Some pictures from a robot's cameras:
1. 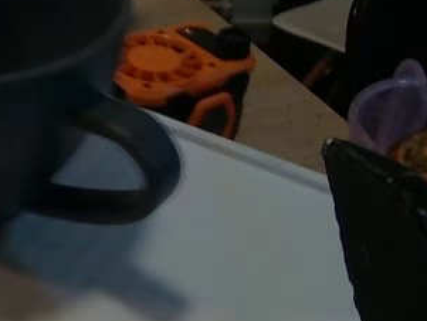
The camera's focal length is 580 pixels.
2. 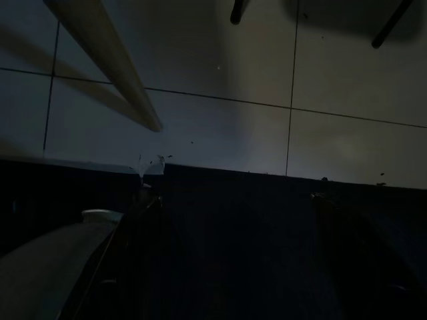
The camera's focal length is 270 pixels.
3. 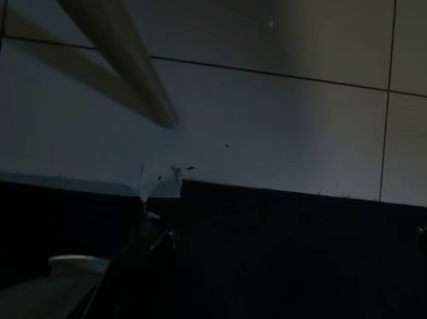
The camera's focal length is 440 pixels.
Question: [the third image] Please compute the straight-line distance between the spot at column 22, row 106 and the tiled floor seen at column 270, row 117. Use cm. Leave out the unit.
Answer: 36

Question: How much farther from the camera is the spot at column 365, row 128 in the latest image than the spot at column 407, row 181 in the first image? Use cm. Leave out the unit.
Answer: 60

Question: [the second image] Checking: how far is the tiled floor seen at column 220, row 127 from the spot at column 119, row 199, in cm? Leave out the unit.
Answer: 30

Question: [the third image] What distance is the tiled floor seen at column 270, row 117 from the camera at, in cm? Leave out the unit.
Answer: 68

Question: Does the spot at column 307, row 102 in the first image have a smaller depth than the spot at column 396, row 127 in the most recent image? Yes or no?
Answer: Yes

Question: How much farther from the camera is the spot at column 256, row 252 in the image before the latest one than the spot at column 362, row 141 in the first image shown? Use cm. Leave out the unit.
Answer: 43

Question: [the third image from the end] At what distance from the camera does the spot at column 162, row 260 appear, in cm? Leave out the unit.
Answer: 18

